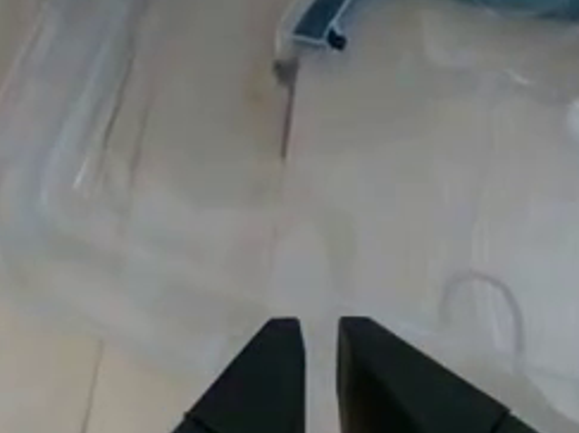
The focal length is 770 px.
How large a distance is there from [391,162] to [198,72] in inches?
2.61

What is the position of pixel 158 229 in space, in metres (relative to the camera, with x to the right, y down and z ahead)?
(-0.038, 0.004, 0.221)

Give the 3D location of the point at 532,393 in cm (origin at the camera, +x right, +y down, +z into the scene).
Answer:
(5.7, 4.2, 18.6)

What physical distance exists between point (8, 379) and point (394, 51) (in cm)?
14.5

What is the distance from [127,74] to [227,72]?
0.033m

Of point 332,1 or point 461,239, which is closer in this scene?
point 461,239

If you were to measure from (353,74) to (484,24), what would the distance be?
38 millimetres

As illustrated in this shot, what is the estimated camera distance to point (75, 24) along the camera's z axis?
0.822ft

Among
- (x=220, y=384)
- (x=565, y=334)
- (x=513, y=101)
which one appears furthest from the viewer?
(x=513, y=101)

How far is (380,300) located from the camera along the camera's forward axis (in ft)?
0.659

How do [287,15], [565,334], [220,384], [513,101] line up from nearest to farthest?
[220,384], [565,334], [513,101], [287,15]

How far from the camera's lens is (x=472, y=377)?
7.49 inches

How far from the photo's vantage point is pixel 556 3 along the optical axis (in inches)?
8.54

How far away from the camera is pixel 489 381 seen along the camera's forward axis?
0.189 metres

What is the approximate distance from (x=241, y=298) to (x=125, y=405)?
0.043 m

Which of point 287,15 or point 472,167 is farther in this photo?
point 287,15

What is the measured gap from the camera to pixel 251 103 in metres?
0.227

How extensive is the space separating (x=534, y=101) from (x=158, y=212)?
108 mm

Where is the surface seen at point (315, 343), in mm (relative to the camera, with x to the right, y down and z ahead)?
(6, 33, 201)

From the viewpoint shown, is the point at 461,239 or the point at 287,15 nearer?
the point at 461,239

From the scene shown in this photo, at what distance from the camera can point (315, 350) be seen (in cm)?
20.0

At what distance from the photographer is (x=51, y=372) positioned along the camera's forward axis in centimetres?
21.4

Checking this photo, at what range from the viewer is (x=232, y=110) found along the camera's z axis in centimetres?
22.8
